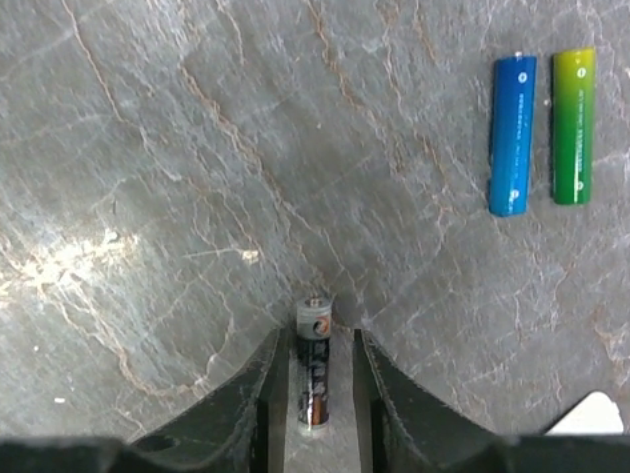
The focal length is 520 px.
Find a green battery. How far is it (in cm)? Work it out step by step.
Pixel: (572, 125)
Edge pixels: (573, 49), (573, 204)
Apparent size = 204 - 49 = 155 px
Physical size ≈ 4.2 cm
Distance from the camera = focal length * physical size / apparent size = 520 * 4.2 / 155 = 14.1 cm
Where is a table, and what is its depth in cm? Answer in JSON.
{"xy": [101, 156], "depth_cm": 12.7}
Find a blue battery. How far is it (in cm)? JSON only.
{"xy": [510, 135], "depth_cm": 14.1}
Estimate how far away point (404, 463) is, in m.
0.069
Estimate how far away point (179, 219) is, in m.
0.136
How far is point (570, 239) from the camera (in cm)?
16.6
